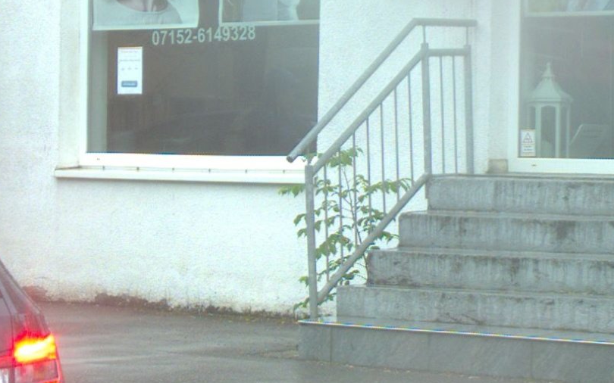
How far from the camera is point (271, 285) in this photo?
15.8 meters

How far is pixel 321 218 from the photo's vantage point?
51.0ft

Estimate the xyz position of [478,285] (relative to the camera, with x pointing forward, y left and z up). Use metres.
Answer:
(13.48, -0.89, -0.48)

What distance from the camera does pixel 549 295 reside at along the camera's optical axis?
43.4 feet

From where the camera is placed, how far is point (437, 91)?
15010 millimetres

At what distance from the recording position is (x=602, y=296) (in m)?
13.0

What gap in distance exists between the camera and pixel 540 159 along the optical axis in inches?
584

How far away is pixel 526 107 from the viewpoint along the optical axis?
1482 cm

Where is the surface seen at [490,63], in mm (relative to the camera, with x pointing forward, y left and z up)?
(14686, -1030, 721)

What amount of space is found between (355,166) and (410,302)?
1.09 m

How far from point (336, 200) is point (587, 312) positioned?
3000 mm

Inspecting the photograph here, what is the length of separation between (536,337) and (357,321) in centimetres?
117

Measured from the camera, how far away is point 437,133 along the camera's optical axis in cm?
1500

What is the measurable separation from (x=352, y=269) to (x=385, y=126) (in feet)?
2.90

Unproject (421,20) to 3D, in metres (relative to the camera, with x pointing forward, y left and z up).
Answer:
(15.11, -0.66, 0.98)

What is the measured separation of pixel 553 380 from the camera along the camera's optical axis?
12.5 meters
